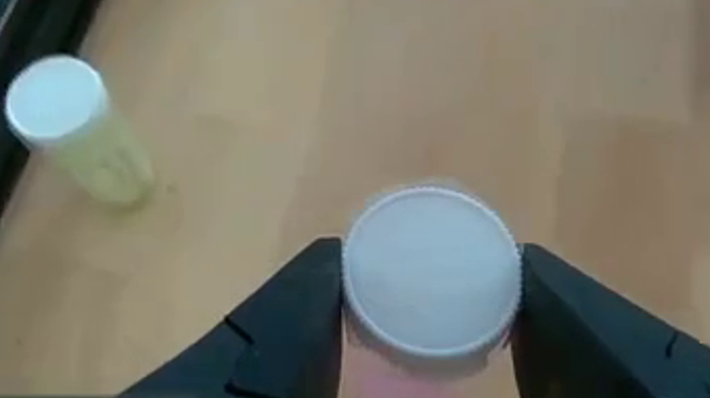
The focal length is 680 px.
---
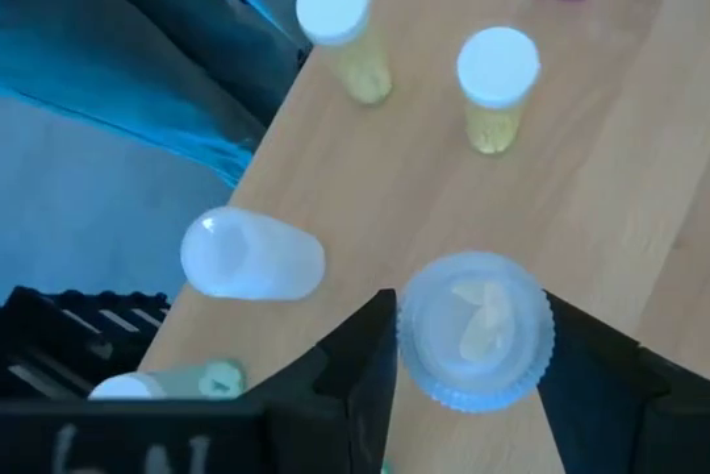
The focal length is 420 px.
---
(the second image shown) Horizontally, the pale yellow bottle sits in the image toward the right.
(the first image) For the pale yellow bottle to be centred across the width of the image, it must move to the right.
